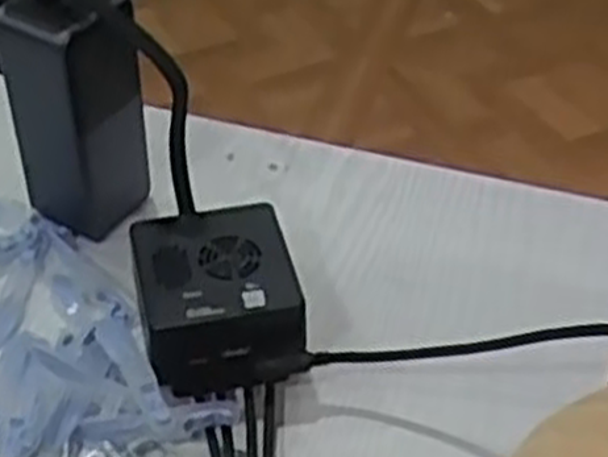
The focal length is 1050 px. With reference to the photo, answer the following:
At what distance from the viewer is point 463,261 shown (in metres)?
0.567

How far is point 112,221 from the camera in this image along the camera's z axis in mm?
569

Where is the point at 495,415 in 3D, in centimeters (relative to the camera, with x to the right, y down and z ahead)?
(8.9, 8.7, 49.1)

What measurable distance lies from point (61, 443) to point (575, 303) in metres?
0.267

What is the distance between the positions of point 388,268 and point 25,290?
19.2cm

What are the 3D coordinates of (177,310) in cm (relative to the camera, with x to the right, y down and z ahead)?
(-5.7, 3.7, 46.6)

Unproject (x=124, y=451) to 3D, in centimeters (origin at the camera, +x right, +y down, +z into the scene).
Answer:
(-8.0, 9.9, 45.7)

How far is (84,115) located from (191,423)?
0.168 metres

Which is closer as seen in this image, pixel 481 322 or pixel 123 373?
pixel 123 373

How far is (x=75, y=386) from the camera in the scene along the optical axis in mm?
469

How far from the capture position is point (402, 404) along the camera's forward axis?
492 millimetres

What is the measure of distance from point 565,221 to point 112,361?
0.273 metres

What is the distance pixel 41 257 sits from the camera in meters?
0.551

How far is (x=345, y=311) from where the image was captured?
0.533 meters

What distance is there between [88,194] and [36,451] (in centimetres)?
14.9

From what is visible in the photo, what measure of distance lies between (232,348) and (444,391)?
105mm

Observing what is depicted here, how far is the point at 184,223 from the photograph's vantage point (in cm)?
51.4

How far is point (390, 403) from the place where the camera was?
49.3 cm

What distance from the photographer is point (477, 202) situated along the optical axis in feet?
2.007
